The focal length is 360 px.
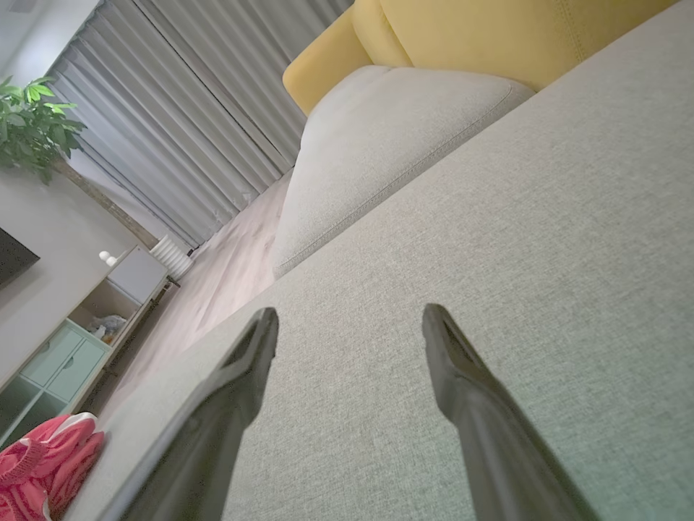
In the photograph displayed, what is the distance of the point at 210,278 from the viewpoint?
8.662 ft

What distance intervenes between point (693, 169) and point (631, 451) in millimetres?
156

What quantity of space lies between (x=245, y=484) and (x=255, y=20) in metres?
3.84

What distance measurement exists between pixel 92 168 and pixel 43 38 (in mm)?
1156

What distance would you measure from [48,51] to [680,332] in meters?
4.59

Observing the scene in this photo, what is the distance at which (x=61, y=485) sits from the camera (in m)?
0.40

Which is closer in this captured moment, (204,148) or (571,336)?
(571,336)

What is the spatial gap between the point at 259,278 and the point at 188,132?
2.53 m

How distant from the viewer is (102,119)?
3.54 m

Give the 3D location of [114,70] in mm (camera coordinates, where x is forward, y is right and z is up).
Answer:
(3357, -2155, 1760)

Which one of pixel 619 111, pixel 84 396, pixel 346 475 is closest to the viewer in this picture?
pixel 346 475

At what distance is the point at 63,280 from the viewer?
2.63 m

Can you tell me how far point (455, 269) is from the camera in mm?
245

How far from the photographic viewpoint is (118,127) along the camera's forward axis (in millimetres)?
3580

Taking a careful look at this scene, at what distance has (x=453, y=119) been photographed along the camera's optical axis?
0.59 metres

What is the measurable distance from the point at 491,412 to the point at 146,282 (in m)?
3.22

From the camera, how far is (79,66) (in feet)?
10.91

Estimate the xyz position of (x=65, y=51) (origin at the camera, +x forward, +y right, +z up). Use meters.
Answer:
(3.263, -2.566, 1.905)

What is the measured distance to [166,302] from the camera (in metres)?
3.07

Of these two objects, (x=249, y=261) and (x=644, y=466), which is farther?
(x=249, y=261)

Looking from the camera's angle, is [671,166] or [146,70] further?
[146,70]

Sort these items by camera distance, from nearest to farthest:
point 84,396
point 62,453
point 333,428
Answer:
point 333,428 < point 62,453 < point 84,396

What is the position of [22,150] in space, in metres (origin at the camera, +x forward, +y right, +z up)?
(2.702, -2.497, 0.846)
